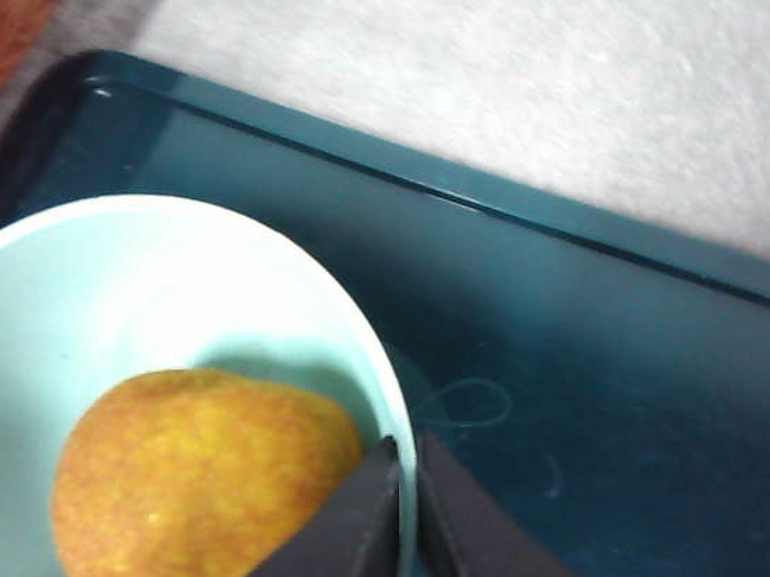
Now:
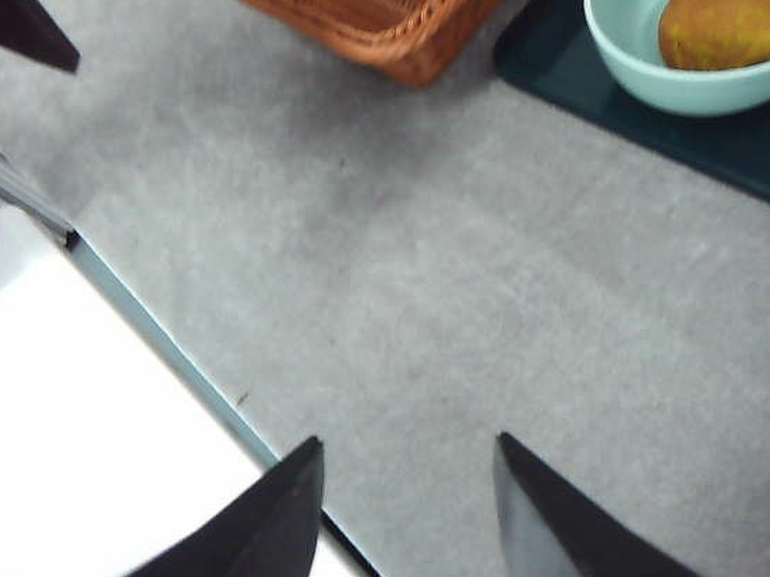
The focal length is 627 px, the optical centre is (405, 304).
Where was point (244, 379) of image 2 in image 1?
out of view
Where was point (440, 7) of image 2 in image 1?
out of view
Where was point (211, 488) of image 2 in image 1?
out of view
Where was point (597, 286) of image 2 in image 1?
out of view
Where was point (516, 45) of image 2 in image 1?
out of view
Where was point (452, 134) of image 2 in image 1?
out of view
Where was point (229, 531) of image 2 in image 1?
on the gripper
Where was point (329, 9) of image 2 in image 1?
out of view
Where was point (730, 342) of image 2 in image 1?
out of view
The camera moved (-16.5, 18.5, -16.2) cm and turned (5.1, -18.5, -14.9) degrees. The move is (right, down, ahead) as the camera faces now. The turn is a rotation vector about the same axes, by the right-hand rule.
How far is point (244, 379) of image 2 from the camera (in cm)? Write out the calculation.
In image 1: out of view, so can't triangulate
Depth by eye: about 36.1 cm
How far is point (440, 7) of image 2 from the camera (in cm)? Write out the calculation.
In image 1: out of view, so can't triangulate
Depth by eye: about 34.2 cm
